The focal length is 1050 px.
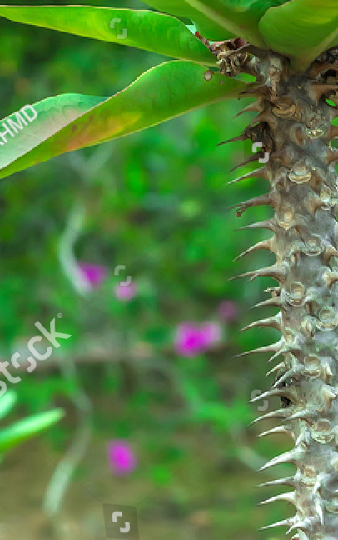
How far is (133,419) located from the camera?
14.0 feet

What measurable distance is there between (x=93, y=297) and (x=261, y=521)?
3.67 feet

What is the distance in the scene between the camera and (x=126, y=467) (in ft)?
12.9

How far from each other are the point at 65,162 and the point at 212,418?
138 cm

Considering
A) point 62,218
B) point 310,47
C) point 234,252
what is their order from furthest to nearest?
point 62,218
point 234,252
point 310,47

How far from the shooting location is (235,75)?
2.41ft

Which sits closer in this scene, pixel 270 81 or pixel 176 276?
pixel 270 81

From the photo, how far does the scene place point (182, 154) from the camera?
3.79 metres

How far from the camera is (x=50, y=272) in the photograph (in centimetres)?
439

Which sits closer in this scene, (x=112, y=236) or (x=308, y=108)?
(x=308, y=108)

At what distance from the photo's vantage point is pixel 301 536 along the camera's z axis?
2.42ft

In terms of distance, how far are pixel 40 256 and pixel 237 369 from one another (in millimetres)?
1067

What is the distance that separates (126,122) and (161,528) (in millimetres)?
3801

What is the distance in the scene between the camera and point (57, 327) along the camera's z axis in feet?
13.2

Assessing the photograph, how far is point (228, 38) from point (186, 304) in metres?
3.57

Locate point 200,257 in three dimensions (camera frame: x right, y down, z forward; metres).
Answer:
(0.11, -0.04, 3.83)

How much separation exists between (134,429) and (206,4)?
12.2 feet

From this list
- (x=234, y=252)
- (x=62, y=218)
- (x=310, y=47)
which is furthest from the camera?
(x=62, y=218)

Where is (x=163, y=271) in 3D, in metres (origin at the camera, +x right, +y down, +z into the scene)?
(-0.02, 0.00, 4.10)

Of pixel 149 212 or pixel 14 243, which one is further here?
pixel 14 243

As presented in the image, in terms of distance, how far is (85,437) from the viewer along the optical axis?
3.88m

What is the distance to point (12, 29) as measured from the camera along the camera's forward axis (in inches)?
201

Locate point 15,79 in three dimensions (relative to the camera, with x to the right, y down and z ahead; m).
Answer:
(-0.75, -0.93, 5.18)
